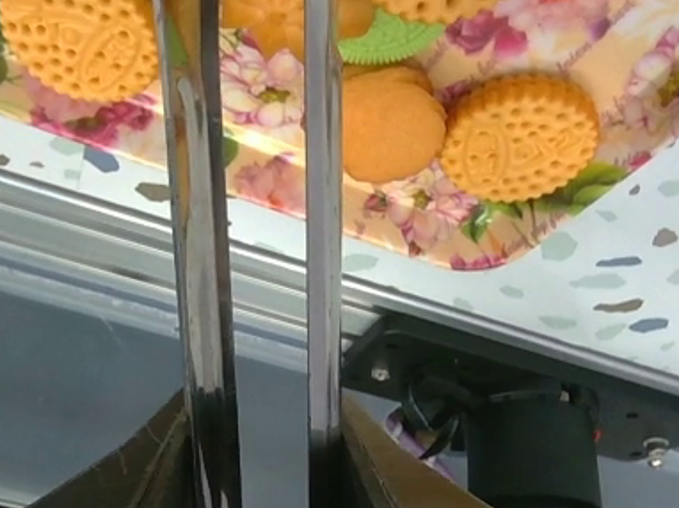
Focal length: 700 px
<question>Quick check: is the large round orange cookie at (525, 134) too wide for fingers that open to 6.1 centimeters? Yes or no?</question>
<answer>No.</answer>
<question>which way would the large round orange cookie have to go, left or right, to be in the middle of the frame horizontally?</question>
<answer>left</answer>
